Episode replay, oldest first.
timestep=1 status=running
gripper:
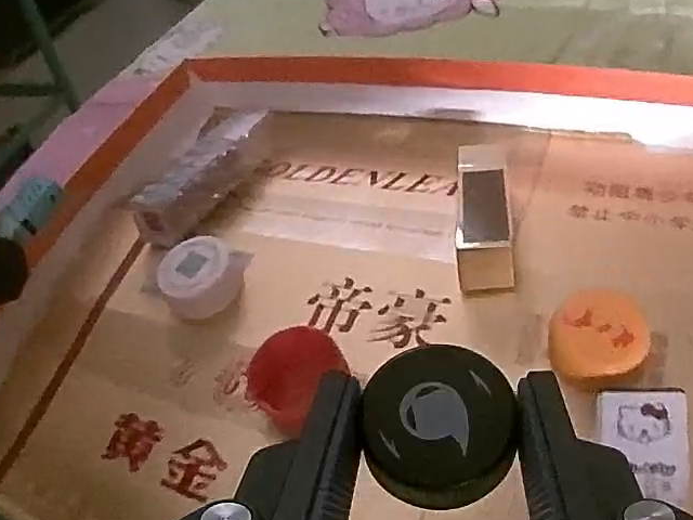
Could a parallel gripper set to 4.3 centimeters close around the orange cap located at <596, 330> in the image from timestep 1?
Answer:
yes
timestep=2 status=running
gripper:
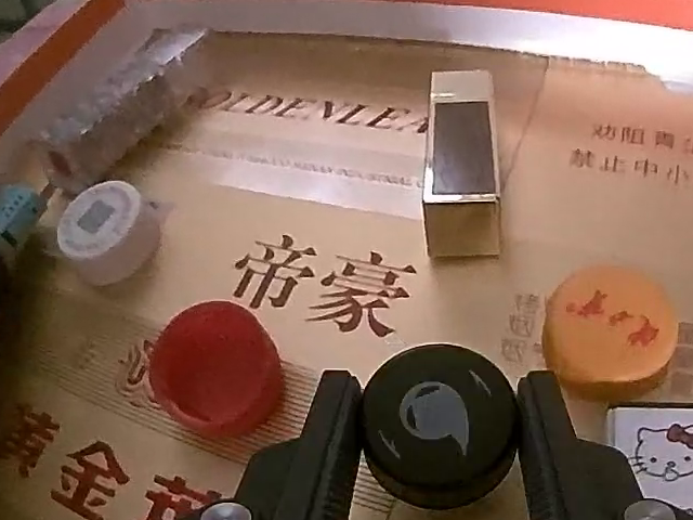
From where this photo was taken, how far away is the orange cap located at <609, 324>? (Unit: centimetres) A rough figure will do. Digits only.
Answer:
14
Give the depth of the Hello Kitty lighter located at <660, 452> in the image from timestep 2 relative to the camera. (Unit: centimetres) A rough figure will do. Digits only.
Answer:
12
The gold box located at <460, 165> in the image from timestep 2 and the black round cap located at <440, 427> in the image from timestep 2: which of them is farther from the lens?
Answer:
gold box
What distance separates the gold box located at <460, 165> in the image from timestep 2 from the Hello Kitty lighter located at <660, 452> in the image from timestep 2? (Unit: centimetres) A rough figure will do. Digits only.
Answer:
8
